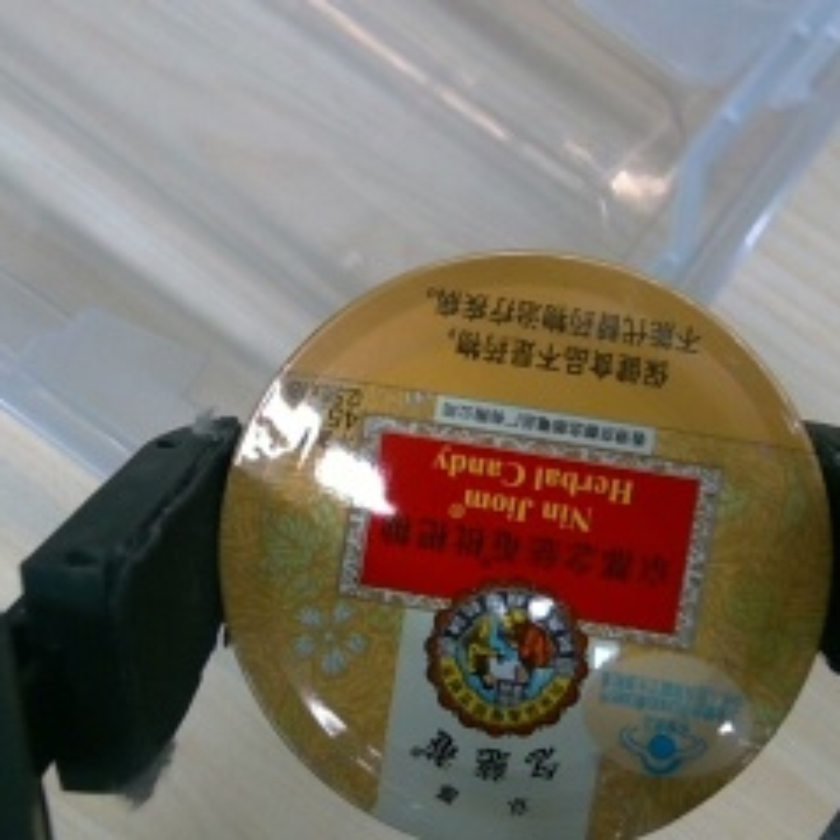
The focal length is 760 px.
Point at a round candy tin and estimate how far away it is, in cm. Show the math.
Location: (526, 516)
Edge pixels: (222, 546), (827, 546)
Apparent span = 827 - 222 = 605 px
Actual span ≈ 6.6 cm
Depth = focal length · actual span / apparent span = 760 · 6.6 / 605 = 8.3 cm
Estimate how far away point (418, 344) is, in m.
0.08
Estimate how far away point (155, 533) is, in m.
0.07
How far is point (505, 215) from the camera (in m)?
0.25
